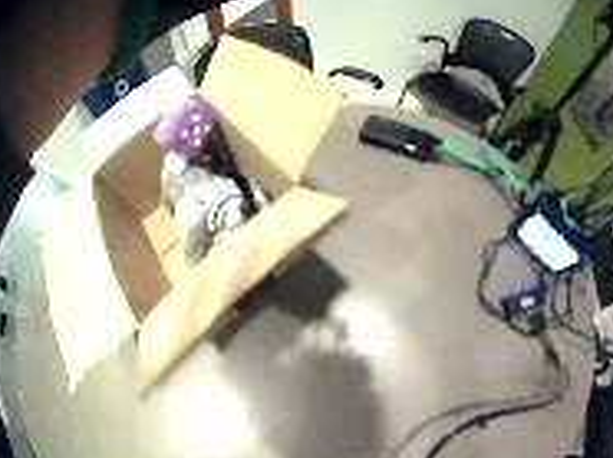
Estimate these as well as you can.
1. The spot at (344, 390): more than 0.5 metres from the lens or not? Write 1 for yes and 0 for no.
0
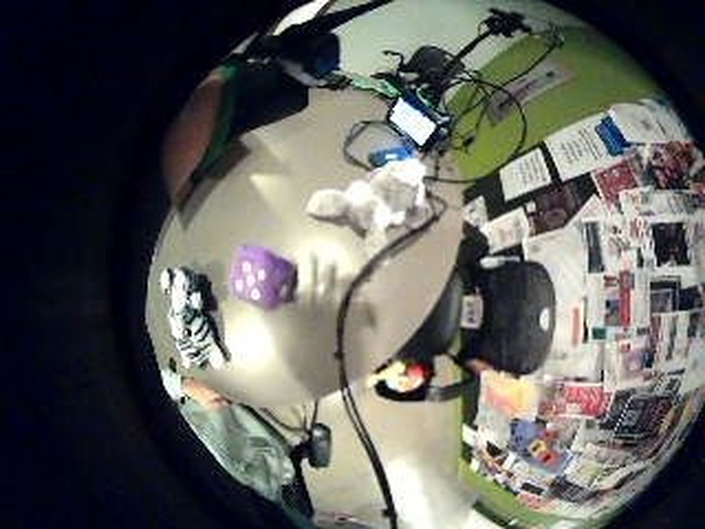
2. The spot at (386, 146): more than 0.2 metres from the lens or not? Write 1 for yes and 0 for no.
1
